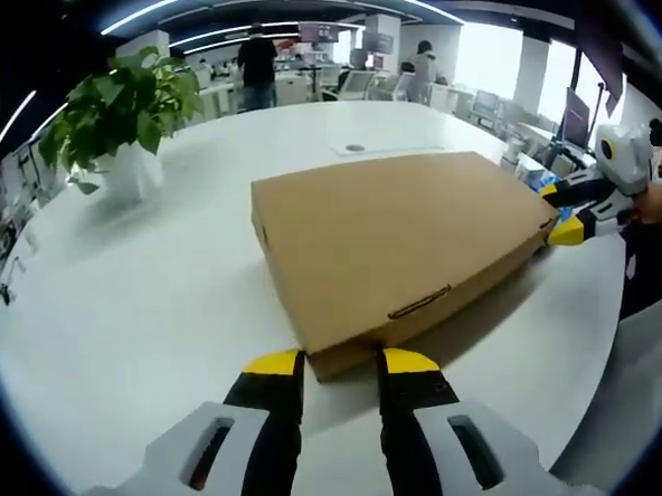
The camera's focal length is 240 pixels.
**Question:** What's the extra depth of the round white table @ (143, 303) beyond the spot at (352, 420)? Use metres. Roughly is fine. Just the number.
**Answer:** 0.06

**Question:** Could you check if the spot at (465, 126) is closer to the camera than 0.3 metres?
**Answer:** no

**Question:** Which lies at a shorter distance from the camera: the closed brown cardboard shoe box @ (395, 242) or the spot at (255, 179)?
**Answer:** closed brown cardboard shoe box @ (395, 242)

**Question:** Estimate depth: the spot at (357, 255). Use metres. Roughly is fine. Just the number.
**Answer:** 0.13

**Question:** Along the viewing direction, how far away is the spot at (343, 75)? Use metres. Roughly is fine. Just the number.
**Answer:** 2.03

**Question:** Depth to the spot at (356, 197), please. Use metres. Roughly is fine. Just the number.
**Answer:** 0.17

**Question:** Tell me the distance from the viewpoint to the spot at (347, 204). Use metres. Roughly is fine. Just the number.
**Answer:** 0.16

